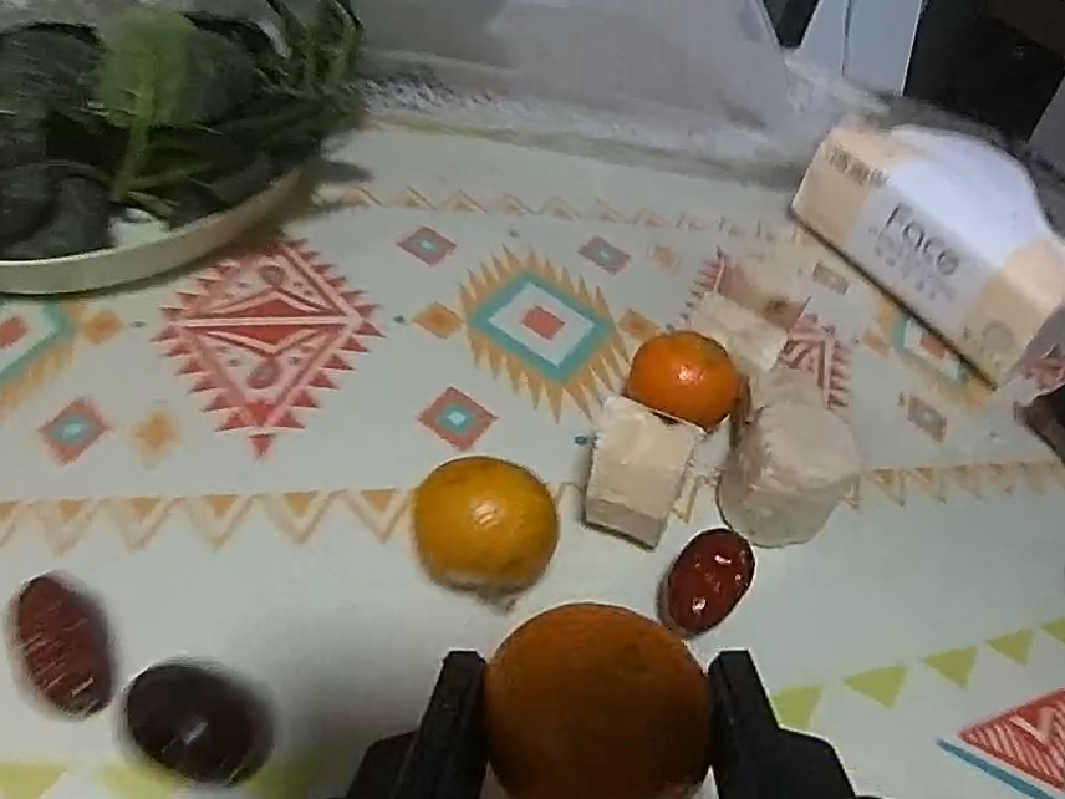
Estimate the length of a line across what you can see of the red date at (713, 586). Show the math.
True size ≈ 1.9 cm
Edges: (676, 560), (736, 603)
Size in pixels = √((736 - 676)² + (603 - 560)²) = 74 px
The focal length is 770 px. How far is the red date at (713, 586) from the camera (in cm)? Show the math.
Distance from the camera = focal length × true size / size in pixels = 770 × 1.9 / 74 = 19.8 cm
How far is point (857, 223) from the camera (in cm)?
33.9
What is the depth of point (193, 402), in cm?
19.8
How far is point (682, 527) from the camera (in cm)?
21.7
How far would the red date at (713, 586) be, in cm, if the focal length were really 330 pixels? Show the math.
Distance from the camera = focal length × true size / size in pixels = 330 × 1.9 / 74 = 8.5 cm
